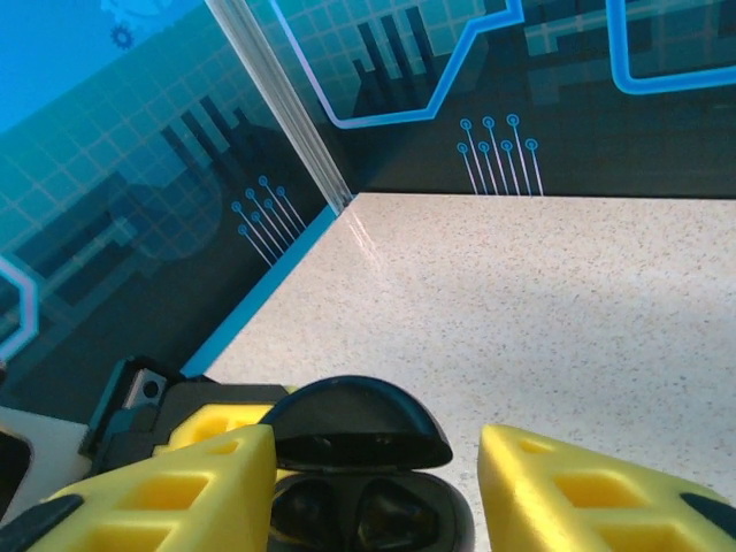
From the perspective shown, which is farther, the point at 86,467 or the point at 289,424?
the point at 86,467

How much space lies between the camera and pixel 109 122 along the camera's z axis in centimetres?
64.1

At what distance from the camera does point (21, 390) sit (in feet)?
1.99

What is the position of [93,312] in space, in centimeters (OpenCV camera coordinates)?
(-40.8, 4.7, 66.0)

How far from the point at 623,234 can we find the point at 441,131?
30.4 cm

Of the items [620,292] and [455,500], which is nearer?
[455,500]

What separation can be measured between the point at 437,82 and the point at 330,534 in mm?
646

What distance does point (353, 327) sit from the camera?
645mm

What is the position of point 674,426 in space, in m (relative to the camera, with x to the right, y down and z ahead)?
(0.262, 0.125, 0.383)

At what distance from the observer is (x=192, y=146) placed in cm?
73.1

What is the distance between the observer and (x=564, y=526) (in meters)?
0.06

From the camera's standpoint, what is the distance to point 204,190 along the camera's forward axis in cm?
75.7

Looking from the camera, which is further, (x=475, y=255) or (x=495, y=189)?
(x=495, y=189)

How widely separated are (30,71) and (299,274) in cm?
46.3

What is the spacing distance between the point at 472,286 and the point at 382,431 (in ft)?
1.74

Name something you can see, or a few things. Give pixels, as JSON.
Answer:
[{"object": "clear corner post", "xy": [289, 109]}]

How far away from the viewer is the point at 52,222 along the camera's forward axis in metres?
0.61

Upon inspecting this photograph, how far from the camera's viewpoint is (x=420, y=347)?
1.855ft
